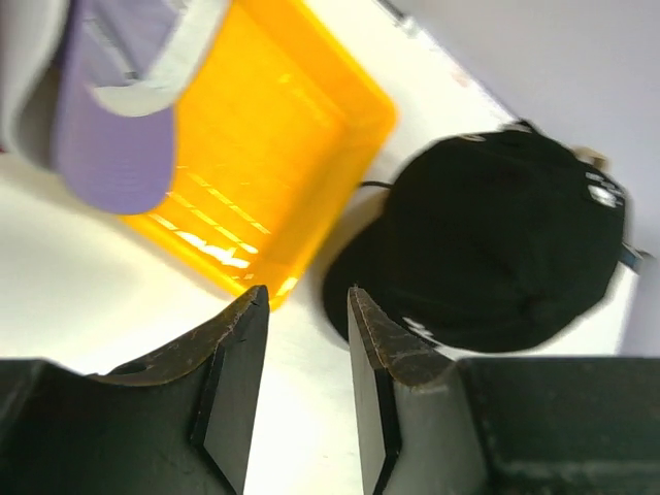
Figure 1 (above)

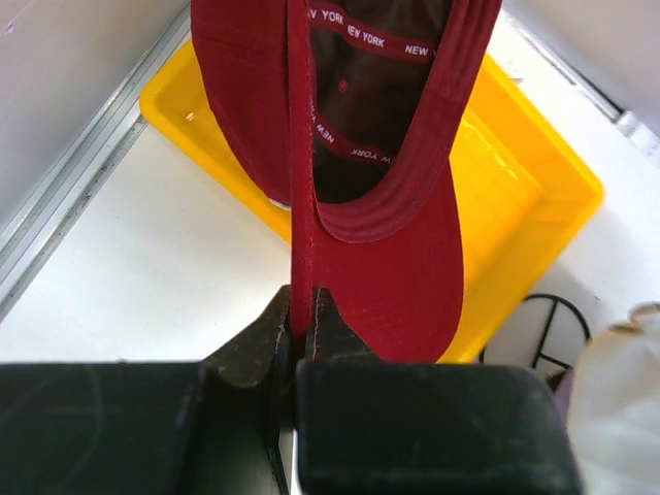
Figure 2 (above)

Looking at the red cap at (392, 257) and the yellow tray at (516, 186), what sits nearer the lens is the red cap.
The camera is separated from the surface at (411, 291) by 22.0 centimeters.
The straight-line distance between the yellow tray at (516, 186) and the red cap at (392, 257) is 29.4 centimeters.
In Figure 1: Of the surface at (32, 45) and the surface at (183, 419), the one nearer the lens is the surface at (183, 419).
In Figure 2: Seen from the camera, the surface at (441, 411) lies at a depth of 3.1 centimeters.
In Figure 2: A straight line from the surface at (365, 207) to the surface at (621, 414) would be 22.4 centimeters long.
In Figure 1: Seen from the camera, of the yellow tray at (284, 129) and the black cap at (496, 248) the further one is the yellow tray.
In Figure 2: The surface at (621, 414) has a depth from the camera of 26.5 centimeters.
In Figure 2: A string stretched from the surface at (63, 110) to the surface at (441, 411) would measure 41.3 centimeters.
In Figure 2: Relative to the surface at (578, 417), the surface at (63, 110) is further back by 5.7 centimeters.
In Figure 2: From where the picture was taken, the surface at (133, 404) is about 3.2 centimeters away.
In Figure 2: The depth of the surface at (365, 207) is 21.6 centimeters.
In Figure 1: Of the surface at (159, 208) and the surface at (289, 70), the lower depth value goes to the surface at (159, 208).
